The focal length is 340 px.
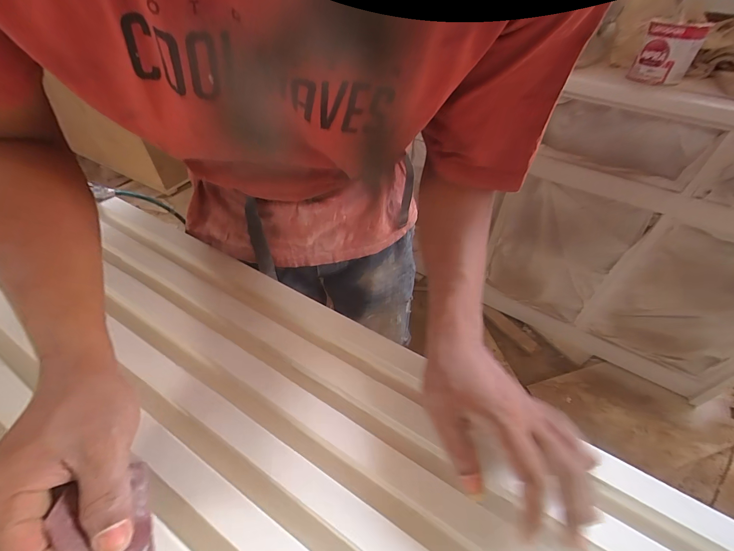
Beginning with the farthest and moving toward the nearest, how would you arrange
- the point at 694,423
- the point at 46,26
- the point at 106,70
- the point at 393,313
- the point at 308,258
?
the point at 694,423 → the point at 393,313 → the point at 308,258 → the point at 106,70 → the point at 46,26

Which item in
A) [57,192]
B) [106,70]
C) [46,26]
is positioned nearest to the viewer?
[46,26]

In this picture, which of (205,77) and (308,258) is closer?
(205,77)

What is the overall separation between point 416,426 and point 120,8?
35.3cm

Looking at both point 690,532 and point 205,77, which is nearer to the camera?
point 205,77

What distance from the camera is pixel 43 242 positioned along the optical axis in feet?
0.88

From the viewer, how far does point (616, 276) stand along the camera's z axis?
1.08 m

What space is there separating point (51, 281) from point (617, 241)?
50.22 inches

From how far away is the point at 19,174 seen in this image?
0.887ft

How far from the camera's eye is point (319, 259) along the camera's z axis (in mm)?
549

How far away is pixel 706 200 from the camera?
0.84 metres

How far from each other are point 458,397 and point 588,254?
1.08 m

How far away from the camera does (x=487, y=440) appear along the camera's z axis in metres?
0.25

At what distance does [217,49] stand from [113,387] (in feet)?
0.75

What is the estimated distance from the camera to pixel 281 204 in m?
0.47

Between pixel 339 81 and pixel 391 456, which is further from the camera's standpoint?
pixel 391 456

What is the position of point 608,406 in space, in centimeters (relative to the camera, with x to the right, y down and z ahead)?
(77.3, 42.0, 109.4)

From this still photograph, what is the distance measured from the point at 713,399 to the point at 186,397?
1.68m

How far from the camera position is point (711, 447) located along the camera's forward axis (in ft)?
3.46

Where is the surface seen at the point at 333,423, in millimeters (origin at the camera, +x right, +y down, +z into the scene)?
(-31, 135, 312)

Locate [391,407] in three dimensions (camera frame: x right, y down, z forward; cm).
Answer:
(2.3, 12.3, 31.8)

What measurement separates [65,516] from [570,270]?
4.295 feet

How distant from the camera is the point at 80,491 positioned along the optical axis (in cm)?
19.5
